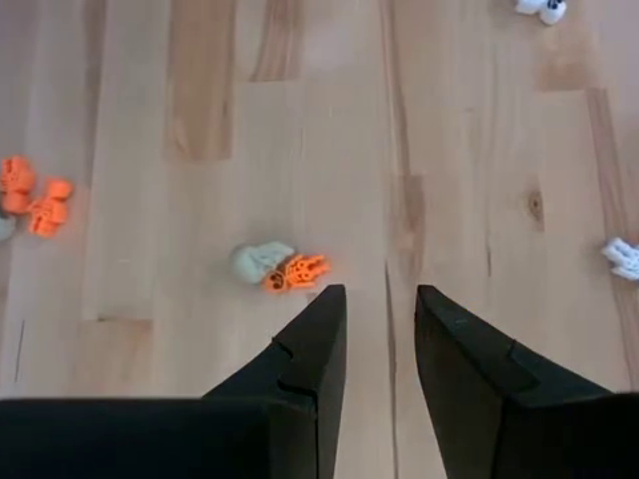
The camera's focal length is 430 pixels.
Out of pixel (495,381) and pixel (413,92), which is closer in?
Pixel (495,381).
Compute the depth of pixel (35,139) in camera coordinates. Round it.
11 in.
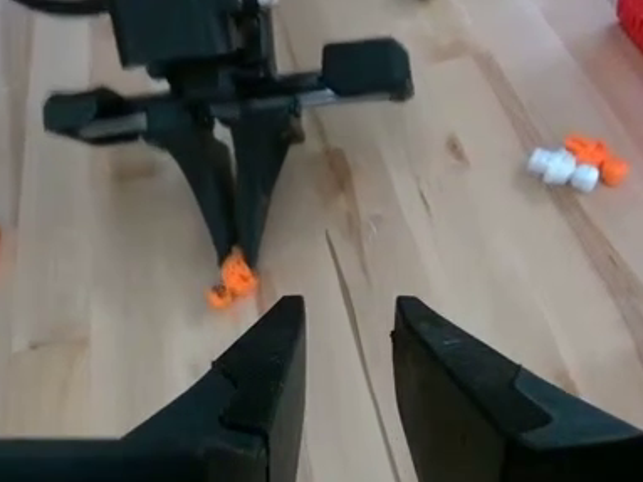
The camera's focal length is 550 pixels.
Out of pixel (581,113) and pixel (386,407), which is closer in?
Pixel (386,407).
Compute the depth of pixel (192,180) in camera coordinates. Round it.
11 in.
